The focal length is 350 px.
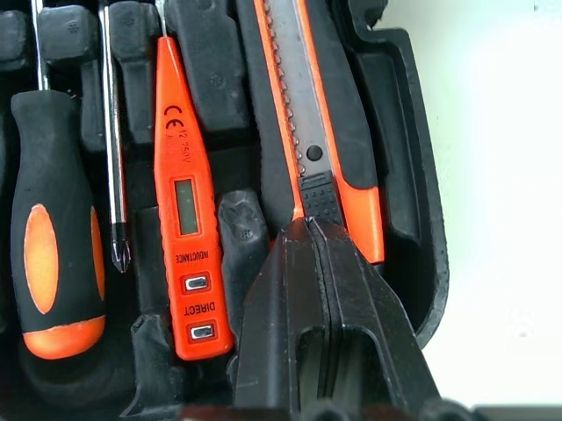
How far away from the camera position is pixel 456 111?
0.138 metres

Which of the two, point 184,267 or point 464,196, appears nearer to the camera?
point 184,267

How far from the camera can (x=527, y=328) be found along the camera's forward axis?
12.5cm

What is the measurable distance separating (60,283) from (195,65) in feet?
0.257

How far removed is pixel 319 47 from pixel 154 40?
56 millimetres

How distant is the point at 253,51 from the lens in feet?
0.376

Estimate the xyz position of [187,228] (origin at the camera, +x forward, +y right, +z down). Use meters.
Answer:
(0.106, -0.028, 0.005)

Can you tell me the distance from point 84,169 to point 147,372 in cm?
6.7

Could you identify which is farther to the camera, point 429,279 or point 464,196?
point 464,196

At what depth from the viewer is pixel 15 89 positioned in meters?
0.114

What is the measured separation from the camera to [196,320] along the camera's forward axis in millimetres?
101

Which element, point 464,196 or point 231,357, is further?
point 464,196

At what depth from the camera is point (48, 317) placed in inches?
3.82

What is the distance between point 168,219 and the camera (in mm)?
105

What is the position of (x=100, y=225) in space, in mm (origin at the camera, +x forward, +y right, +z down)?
(114, -59, 4)

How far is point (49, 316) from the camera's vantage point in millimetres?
97

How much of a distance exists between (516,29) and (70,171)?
18.1 centimetres

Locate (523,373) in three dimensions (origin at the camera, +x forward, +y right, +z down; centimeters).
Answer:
(12.3, 8.7, 5.8)

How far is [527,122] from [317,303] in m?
0.130

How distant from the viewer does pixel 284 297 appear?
0.064 meters

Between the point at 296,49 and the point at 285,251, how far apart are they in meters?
0.071
